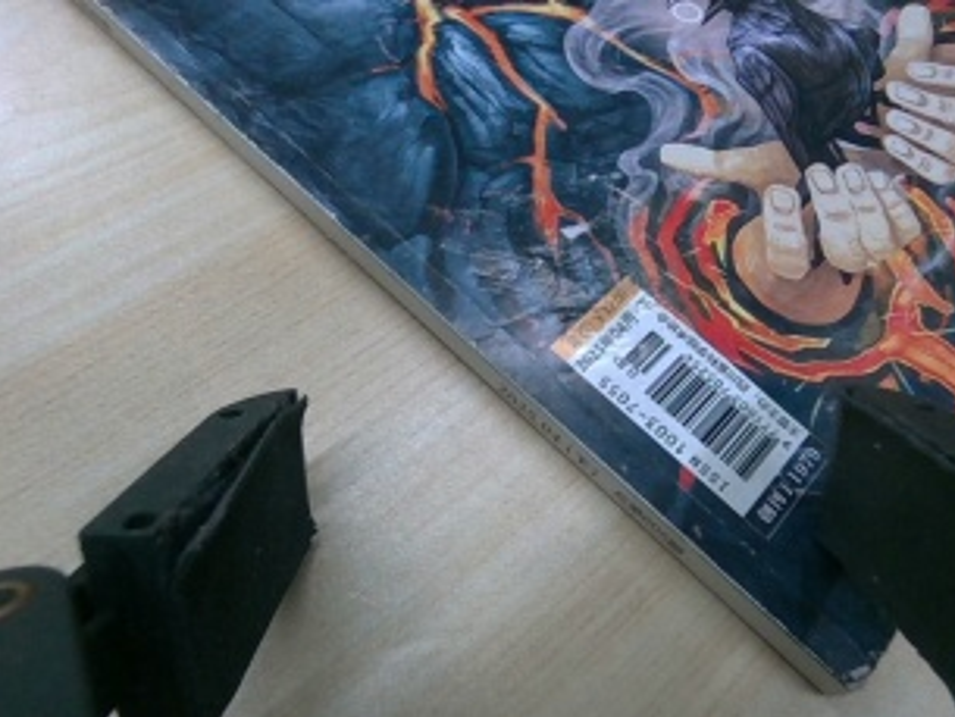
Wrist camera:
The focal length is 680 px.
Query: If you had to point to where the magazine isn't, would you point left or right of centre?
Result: Left.
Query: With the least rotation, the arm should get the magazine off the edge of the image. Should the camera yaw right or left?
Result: Left.
